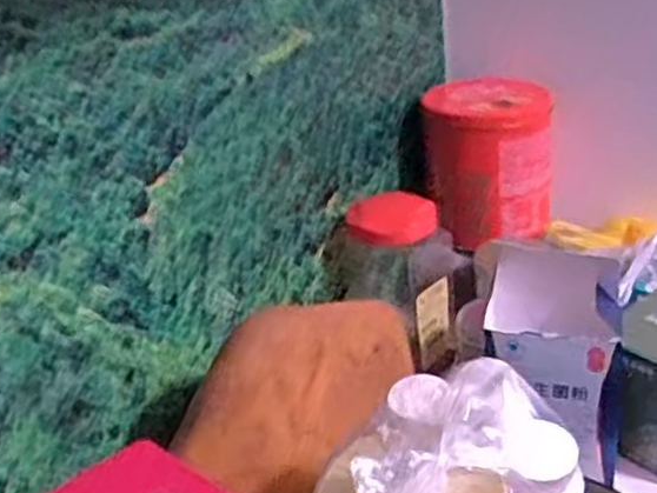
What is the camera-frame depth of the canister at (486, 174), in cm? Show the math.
Edge pixels: (475, 78), (475, 251)
True size across the line of sight ≈ 20.0 cm
Size in the image = 251 - 78 = 173 px
Focal length ≈ 850 px
Depth = focal length * true size / size in the image = 850 * 20.0 / 173 = 98.3 cm
